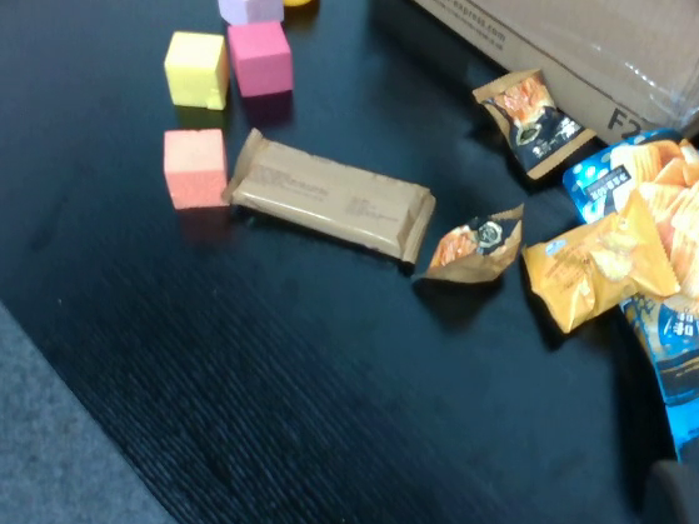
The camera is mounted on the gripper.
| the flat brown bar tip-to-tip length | 5 inches |
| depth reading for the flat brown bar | 20 inches |
